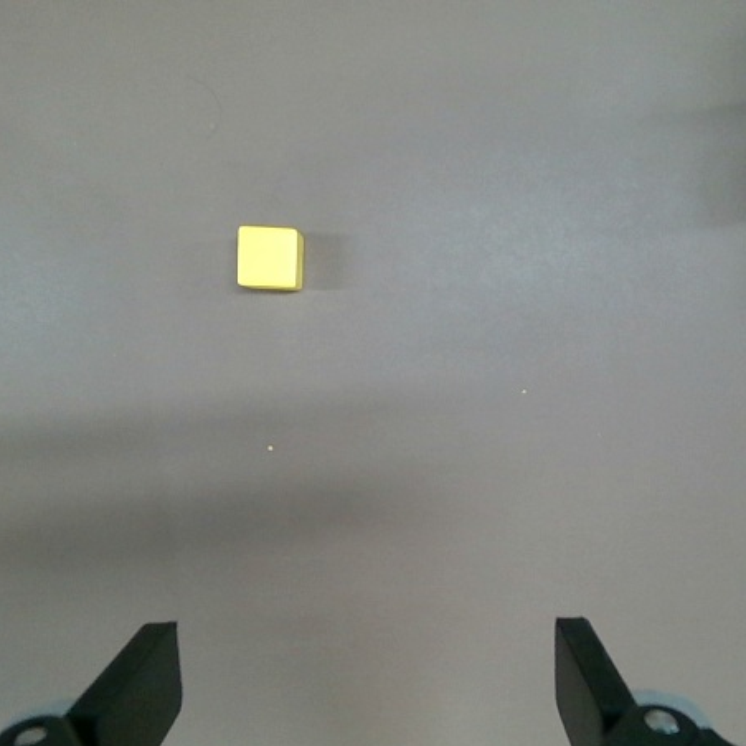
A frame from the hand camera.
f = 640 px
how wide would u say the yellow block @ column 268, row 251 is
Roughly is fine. about 55 millimeters
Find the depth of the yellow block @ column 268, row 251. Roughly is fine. about 540 millimeters
